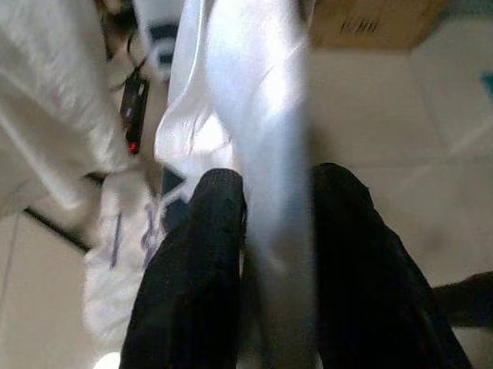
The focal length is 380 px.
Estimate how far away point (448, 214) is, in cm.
87.2
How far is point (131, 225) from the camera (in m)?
0.824
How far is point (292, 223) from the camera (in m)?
0.064
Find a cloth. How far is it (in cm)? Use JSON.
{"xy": [130, 227], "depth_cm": 82.2}
